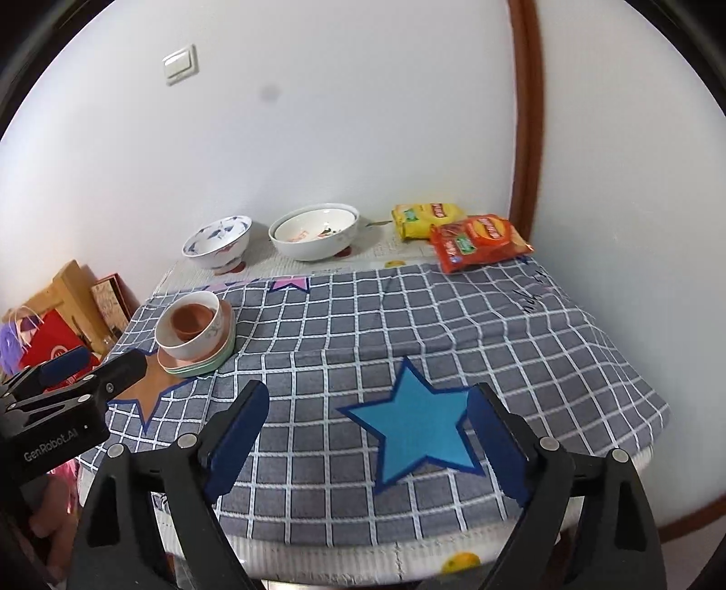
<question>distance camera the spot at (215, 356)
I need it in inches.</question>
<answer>13.9in.</answer>
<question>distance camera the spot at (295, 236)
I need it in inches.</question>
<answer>24.4in.</answer>
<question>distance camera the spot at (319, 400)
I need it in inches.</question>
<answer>13.0in.</answer>
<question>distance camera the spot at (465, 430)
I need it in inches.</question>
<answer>11.0in.</answer>
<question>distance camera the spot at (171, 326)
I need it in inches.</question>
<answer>14.0in.</answer>
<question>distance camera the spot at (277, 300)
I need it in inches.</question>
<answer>18.9in.</answer>
